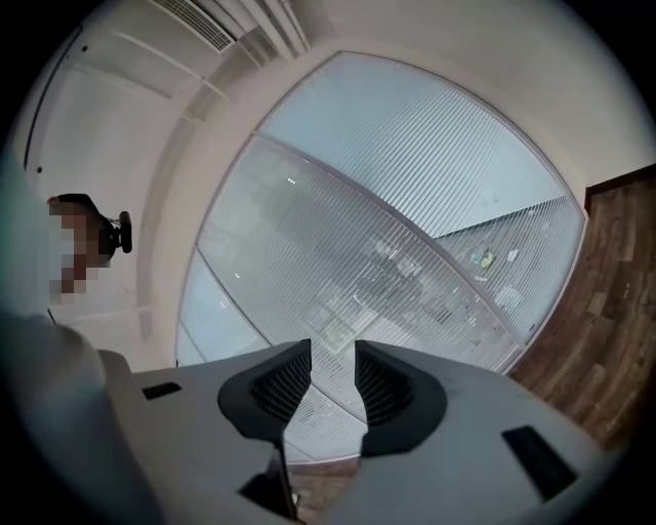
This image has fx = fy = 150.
### Please report the distance between the lens and the surface at (391, 180).
approximately 597 mm

### Find the real distance, not the image one, between the surface at (364, 151) and the surface at (282, 153).
approximately 470 mm

### depth from camera for the surface at (248, 235)
approximately 861 mm

### Tell me how far into the scene the surface at (257, 175) sits, measured from the camera.
approximately 826 mm

